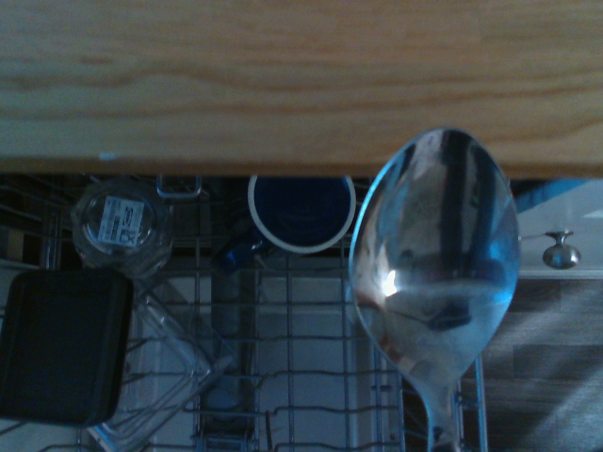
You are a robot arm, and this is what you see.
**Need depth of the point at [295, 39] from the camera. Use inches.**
10.7 in.

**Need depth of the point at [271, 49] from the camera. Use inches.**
10.6 in.

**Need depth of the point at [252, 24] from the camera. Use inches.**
10.7 in.

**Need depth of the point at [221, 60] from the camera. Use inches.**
10.6 in.

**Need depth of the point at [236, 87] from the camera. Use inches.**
10.5 in.

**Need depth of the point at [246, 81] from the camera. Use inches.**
10.5 in.

